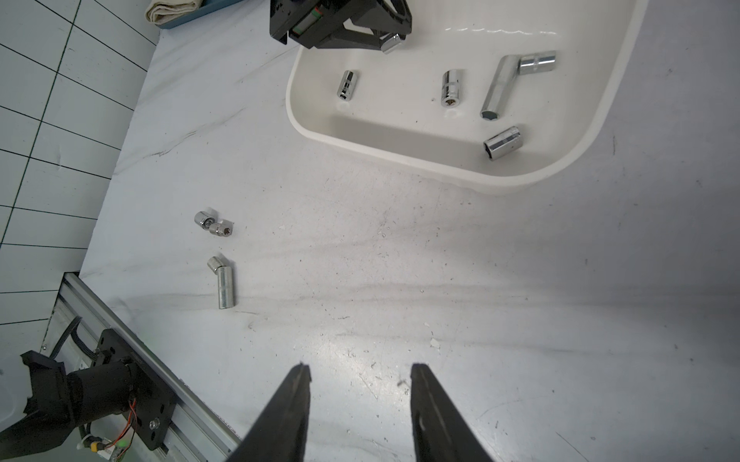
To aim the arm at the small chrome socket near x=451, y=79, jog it 0.08 meters right and 0.10 meters up.
